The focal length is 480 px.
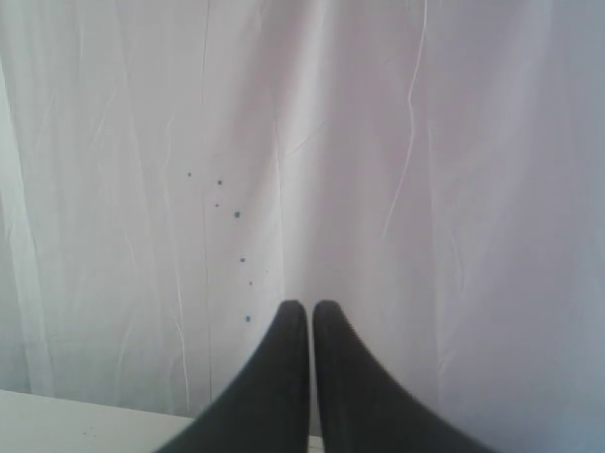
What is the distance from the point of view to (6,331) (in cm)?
104.2

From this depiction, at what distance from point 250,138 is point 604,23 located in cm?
52.1

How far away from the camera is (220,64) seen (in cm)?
79.9

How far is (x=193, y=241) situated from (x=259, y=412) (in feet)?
2.691

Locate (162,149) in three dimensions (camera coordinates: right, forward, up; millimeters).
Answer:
(-250, 861, 138)

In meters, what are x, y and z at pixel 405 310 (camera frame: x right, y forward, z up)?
(0.161, 0.764, -0.131)

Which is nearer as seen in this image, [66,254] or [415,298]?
[415,298]

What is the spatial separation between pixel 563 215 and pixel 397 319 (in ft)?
0.923

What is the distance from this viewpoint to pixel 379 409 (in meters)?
0.073

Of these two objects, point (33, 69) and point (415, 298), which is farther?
point (33, 69)

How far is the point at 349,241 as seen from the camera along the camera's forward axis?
0.772m

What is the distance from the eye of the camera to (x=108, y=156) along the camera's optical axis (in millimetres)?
896

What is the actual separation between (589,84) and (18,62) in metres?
0.973

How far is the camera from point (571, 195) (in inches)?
26.33

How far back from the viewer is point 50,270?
38.56 inches

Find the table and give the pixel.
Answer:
(65, 426)

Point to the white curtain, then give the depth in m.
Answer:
(430, 190), 0.723 m

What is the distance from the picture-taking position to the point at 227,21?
2.568 feet

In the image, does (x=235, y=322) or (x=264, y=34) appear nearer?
(x=264, y=34)
